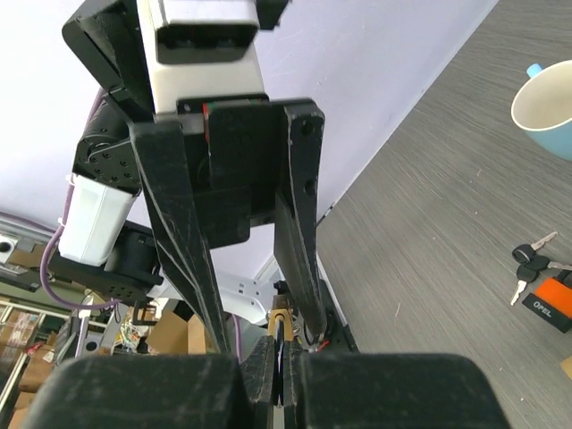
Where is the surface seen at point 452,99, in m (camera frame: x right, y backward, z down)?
(0.254, -0.534, -0.176)

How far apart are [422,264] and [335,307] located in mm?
187

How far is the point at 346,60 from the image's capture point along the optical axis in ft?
2.006

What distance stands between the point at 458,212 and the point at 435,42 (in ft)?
1.110

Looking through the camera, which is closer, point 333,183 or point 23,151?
point 23,151

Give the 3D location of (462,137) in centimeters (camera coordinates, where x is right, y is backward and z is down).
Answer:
(25.3, -50.2, -11.1)

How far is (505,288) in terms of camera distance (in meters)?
0.406

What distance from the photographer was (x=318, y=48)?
58.7cm

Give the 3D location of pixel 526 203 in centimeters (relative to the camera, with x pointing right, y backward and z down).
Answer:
(28.3, -41.0, -1.3)

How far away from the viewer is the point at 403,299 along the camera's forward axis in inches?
20.30

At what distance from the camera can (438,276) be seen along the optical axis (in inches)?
18.87

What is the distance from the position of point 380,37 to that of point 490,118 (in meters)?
0.251

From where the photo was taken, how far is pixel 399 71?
651mm

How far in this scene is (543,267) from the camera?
14.84 inches

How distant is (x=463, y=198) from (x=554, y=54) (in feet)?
0.671

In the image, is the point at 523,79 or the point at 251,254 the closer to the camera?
the point at 523,79

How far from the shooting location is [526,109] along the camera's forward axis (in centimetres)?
37.1

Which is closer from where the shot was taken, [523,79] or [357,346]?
[523,79]

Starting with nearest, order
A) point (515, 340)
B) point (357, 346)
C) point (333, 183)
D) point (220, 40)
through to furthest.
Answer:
point (220, 40)
point (515, 340)
point (357, 346)
point (333, 183)

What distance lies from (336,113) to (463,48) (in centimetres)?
23.1

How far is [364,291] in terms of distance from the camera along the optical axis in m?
0.580

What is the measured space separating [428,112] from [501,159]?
0.159m

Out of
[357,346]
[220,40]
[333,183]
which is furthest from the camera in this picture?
[333,183]
